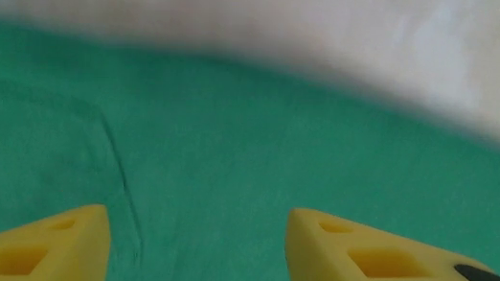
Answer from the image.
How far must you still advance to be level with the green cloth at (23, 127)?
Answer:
around 58 mm
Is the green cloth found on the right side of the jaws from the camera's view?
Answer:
no
